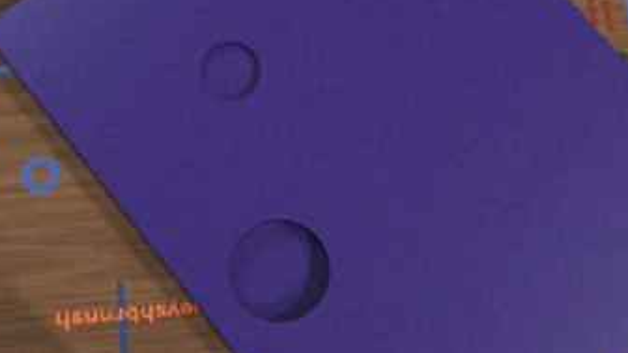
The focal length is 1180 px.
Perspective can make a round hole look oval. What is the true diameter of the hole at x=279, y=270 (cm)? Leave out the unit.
3.2
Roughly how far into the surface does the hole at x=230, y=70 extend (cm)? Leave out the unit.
0.3
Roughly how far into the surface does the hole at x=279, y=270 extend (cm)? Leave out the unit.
0.9
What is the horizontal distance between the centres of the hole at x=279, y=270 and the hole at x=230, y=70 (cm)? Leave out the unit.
6.5
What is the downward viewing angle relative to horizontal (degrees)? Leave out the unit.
81
